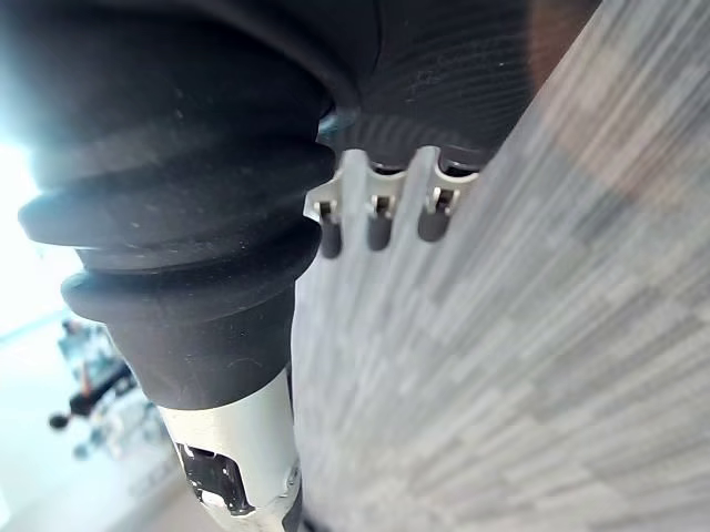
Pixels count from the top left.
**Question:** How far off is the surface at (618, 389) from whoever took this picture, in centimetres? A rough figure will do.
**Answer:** Roughly 66 cm

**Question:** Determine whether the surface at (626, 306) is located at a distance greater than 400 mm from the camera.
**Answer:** Yes

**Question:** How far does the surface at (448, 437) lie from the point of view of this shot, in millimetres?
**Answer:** Roughly 1172 mm

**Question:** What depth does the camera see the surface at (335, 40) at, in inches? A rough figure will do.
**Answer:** Roughly 4 in

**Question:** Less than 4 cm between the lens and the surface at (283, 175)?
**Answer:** No

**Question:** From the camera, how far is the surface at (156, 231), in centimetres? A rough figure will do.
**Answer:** Roughly 7 cm

